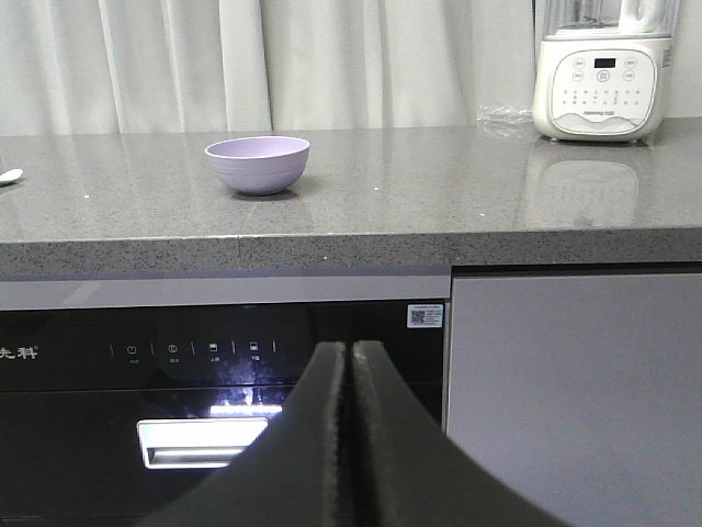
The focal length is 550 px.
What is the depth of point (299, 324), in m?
0.624
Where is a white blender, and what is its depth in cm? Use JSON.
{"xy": [606, 57], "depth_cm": 84.8}
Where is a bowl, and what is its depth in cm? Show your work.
Position in the image: (255, 165)
Opposite edges: (211, 165), (305, 165)
Span in pixels = 305 − 211 = 94 px
Real span ≈ 11.5 cm
Depth = focal length × real span ÷ span in pixels = 550 × 11.5 ÷ 94 = 67.3 cm
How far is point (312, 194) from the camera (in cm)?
70.1
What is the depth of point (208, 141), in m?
1.075
